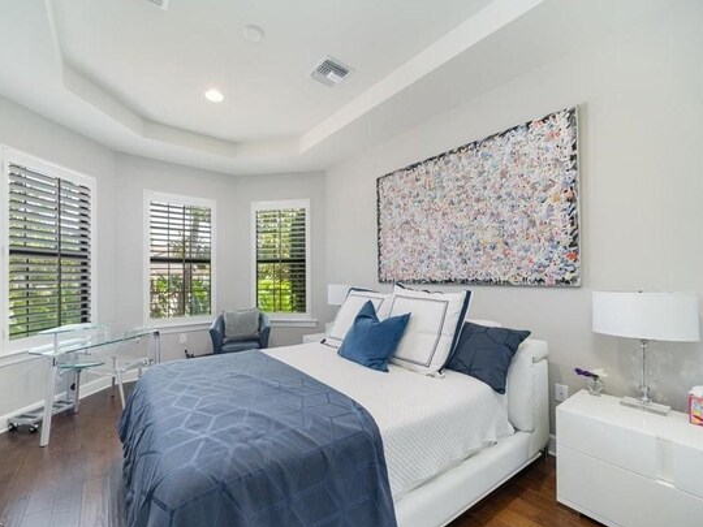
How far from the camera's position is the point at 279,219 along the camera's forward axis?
15.1 feet

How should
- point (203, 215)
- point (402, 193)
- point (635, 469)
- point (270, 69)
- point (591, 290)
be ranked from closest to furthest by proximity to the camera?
point (635, 469), point (591, 290), point (270, 69), point (402, 193), point (203, 215)

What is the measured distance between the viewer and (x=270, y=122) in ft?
11.5

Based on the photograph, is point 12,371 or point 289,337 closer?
point 12,371

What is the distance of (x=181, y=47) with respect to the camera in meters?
2.29

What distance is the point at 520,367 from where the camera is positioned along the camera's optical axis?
2029 mm

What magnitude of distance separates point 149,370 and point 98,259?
213cm

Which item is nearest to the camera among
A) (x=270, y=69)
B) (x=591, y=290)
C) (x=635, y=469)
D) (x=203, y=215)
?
(x=635, y=469)

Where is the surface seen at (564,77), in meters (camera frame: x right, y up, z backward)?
(1.36, 1.19, -2.30)

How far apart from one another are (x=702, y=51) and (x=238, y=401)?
2839 mm

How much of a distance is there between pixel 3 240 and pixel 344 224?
3092mm

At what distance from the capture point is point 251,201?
183 inches

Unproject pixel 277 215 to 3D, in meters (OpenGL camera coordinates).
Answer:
(-1.02, 0.66, -4.61)

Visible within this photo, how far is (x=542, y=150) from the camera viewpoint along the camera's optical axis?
2.33 metres

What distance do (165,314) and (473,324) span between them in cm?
354

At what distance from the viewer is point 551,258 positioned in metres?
2.29

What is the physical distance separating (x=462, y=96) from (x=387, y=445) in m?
2.56

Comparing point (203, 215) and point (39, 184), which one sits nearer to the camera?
point (39, 184)

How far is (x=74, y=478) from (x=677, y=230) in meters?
3.59

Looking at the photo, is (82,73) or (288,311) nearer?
(82,73)

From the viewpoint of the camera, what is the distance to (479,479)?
169 cm

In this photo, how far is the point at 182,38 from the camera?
86.8 inches

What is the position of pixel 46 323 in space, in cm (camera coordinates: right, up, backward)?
(-268, -52, -282)
